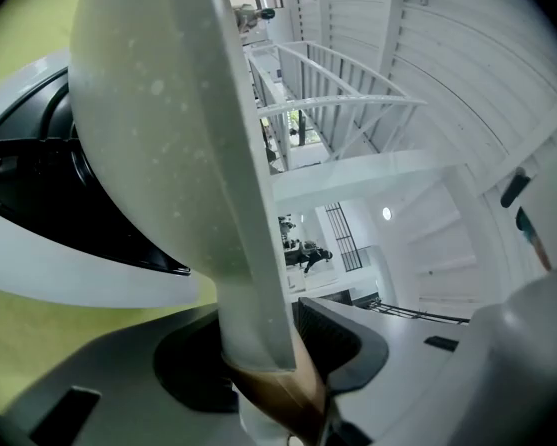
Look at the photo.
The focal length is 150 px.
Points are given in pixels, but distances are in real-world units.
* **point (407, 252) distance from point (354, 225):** 2.39 m
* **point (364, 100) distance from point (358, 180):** 0.49 m
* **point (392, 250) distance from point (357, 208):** 2.31 m
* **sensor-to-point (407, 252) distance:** 4.84 m
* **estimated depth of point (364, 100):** 0.62 m
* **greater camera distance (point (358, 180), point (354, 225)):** Point (354, 225)
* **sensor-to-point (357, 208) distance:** 6.30 m
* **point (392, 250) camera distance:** 5.42 m
